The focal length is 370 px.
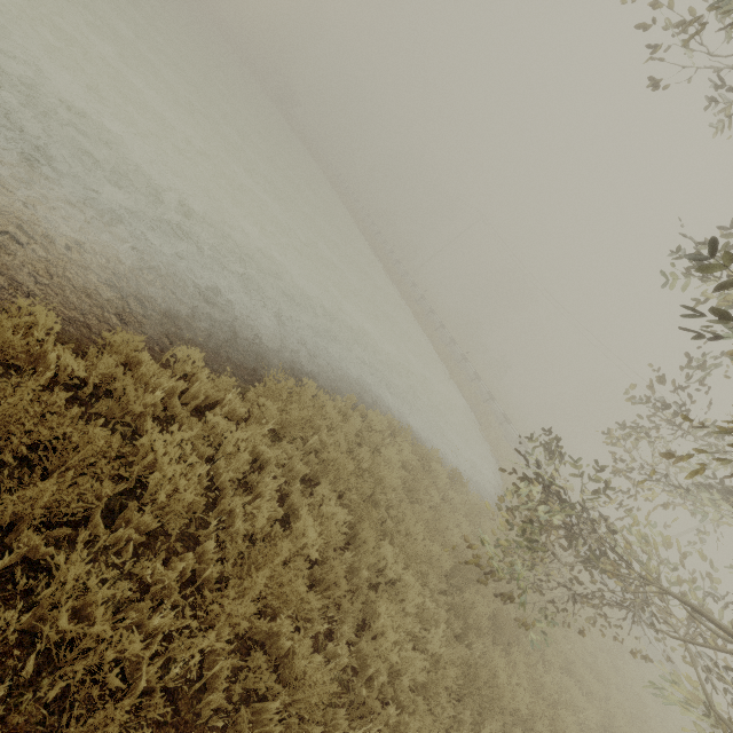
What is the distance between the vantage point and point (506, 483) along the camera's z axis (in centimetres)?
1619

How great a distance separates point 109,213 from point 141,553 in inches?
237

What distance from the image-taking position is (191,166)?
39.2ft

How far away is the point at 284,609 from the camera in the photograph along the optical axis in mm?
3928

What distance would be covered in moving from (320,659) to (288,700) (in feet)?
1.47

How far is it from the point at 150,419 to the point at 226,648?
2.41m

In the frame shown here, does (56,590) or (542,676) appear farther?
(542,676)

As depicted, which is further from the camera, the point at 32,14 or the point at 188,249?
the point at 32,14

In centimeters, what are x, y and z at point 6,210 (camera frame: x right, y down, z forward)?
(-472, -205, 480)

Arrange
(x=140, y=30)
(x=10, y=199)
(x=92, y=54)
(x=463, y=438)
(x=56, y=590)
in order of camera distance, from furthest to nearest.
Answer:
1. (x=140, y=30)
2. (x=463, y=438)
3. (x=92, y=54)
4. (x=10, y=199)
5. (x=56, y=590)

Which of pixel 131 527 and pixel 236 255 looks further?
pixel 236 255

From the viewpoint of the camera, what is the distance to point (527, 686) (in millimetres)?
6453

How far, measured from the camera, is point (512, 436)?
2677cm

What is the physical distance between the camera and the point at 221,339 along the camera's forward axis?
6.73m

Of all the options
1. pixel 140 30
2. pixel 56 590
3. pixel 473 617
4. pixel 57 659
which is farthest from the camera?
pixel 140 30

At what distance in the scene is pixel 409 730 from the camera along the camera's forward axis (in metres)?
4.23

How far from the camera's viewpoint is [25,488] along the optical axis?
2.91 metres

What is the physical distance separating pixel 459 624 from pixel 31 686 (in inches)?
243
